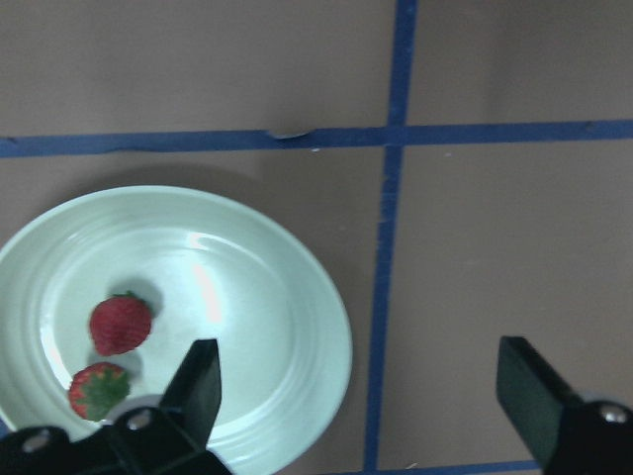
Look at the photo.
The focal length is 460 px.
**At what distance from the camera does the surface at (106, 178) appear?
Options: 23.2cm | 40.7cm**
23.2cm

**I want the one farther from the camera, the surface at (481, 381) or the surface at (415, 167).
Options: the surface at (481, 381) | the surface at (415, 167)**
the surface at (481, 381)

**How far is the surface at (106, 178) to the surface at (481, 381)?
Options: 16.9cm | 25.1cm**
25.1cm

